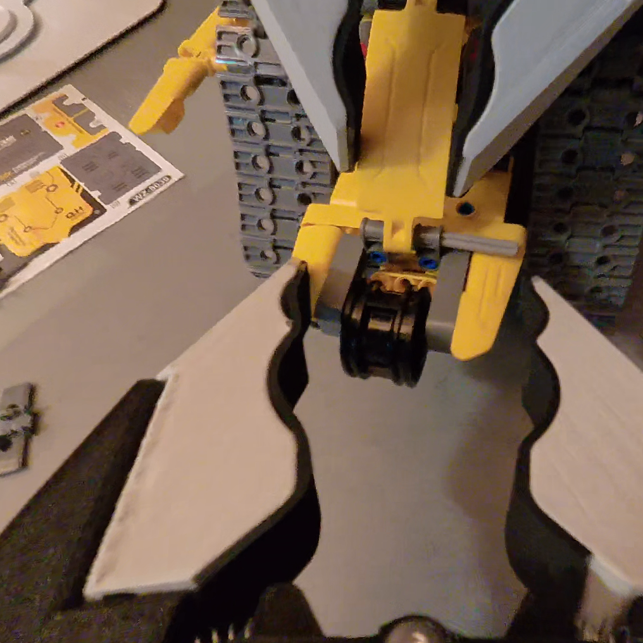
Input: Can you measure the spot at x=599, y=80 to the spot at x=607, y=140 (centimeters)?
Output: 1.7 cm
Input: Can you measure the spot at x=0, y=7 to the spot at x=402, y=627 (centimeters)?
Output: 48.3 cm
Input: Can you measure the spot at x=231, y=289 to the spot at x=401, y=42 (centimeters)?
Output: 14.7 cm
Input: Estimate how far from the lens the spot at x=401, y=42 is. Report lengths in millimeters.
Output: 130 mm
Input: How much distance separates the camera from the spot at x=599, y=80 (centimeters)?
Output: 13.1 cm
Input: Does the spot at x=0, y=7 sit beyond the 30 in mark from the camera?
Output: No
